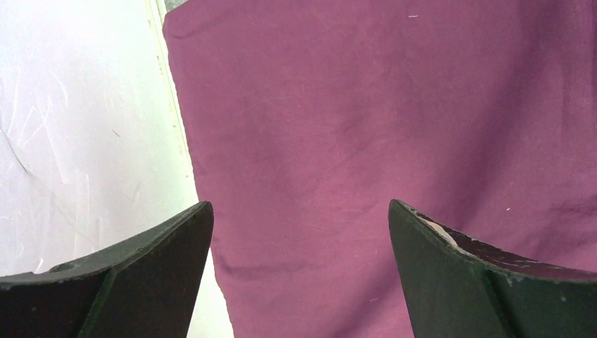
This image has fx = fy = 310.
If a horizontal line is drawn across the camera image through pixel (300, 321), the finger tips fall above it.
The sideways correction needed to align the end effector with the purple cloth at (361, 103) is 0.057 metres right.
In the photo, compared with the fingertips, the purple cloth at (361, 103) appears higher.
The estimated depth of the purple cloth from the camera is 0.285 metres.
